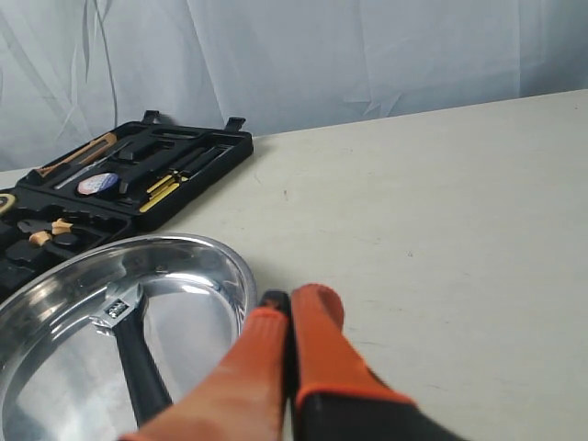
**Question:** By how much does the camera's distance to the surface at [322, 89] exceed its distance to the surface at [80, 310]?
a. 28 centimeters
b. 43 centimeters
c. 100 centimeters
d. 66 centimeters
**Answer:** a. 28 centimeters

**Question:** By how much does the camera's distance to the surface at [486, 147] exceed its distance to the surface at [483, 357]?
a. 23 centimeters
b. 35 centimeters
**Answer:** a. 23 centimeters

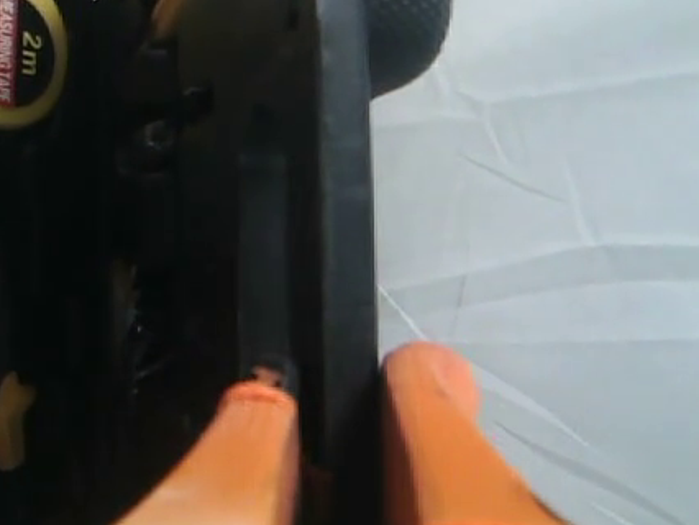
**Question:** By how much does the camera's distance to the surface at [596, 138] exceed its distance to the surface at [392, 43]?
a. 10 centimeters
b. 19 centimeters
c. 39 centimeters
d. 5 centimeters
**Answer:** c. 39 centimeters

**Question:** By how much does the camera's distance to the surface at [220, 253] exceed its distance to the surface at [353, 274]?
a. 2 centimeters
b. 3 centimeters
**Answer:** b. 3 centimeters

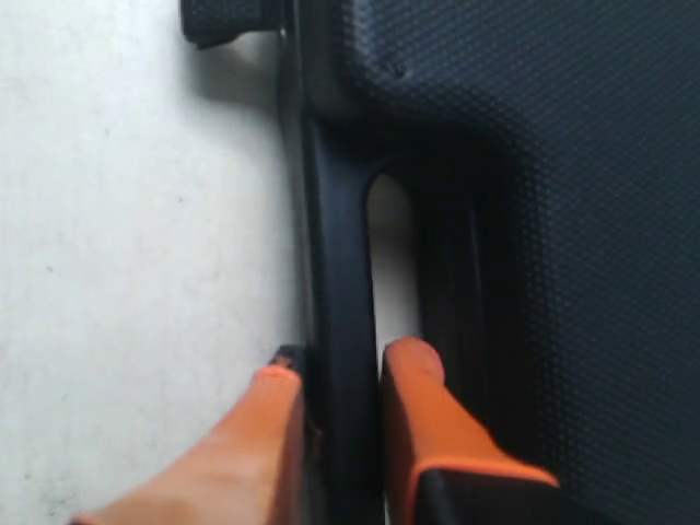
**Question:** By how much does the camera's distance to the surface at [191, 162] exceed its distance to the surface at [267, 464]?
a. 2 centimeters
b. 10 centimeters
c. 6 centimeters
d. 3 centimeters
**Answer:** c. 6 centimeters

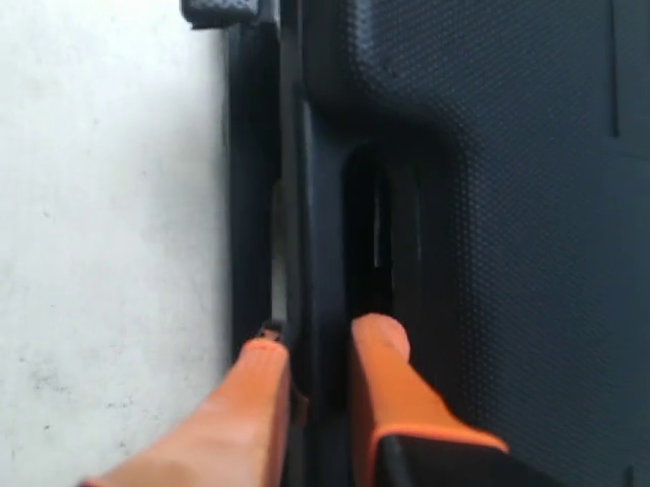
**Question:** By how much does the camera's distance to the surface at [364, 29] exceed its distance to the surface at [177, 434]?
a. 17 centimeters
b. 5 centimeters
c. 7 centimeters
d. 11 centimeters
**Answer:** b. 5 centimeters

